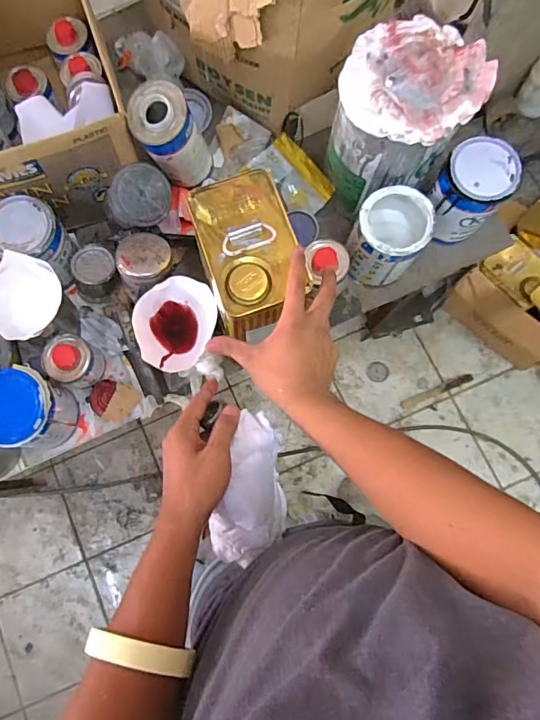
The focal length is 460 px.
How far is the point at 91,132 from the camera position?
0.60 m

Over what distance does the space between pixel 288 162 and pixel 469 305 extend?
2.769 ft

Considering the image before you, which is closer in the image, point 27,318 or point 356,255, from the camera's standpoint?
point 27,318

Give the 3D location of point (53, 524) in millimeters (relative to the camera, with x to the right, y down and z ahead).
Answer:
(-686, 518, 1350)

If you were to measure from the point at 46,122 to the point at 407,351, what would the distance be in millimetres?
1200

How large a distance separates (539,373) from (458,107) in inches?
46.40

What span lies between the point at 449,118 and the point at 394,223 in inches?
6.71

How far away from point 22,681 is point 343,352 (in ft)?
4.57

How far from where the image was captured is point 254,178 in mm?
546

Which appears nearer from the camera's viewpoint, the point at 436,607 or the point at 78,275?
the point at 436,607

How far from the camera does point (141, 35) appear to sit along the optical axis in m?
0.81

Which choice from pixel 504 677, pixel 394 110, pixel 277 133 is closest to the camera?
pixel 504 677

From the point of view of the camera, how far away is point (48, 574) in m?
1.31

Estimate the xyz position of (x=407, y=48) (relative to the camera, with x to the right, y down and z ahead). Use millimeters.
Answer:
(165, -387, 603)

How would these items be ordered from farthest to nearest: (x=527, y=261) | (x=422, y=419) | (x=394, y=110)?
(x=422, y=419) > (x=527, y=261) > (x=394, y=110)

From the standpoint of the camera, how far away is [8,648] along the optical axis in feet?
4.15

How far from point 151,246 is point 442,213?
1.445 feet

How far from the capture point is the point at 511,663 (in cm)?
27.0

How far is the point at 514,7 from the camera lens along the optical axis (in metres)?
1.11

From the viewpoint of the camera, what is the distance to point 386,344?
1515 mm

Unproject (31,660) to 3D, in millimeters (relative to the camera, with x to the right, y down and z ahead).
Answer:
(-715, 896, 1263)

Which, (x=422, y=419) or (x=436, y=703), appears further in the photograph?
(x=422, y=419)

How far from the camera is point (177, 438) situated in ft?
1.40
